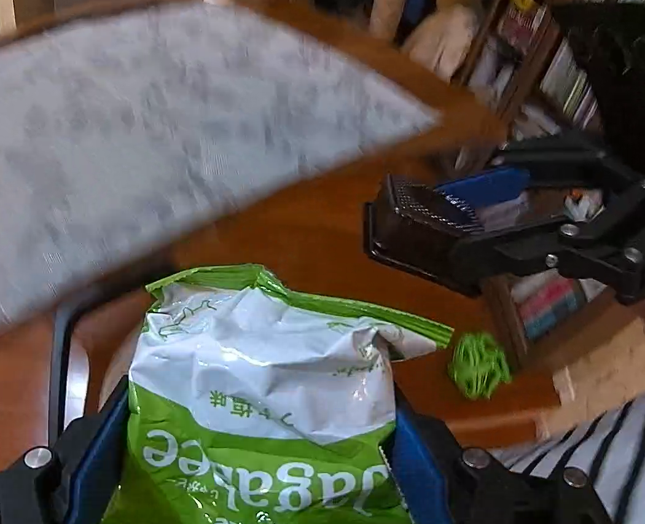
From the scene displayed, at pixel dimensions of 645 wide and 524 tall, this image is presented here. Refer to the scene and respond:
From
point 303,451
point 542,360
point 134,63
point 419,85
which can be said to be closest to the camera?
point 303,451

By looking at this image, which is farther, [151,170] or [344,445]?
[151,170]

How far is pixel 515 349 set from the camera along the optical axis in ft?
3.46

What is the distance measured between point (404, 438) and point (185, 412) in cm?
5.5

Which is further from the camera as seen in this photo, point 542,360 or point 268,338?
point 542,360

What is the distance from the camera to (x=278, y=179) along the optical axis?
0.19 metres

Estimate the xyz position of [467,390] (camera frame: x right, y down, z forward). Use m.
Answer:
(0.403, 0.331, 0.927)

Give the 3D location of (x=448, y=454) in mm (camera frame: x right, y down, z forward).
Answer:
(31, 43, 76)

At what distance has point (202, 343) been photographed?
0.09 m

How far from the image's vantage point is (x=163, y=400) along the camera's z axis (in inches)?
3.28

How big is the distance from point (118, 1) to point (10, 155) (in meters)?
0.38

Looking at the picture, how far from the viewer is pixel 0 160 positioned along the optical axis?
0.487ft

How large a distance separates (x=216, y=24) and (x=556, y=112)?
113.4cm

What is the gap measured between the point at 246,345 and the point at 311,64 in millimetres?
290

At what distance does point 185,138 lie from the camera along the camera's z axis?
192mm

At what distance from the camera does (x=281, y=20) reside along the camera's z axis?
0.39 m

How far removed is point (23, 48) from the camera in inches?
9.60

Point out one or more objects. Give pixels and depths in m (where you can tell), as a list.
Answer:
- small bright green crumpled scrap (479, 366): 0.942 m
- round wooden table (319, 234)
- crumpled green-and-white foil snack bag (264, 430): 0.083 m
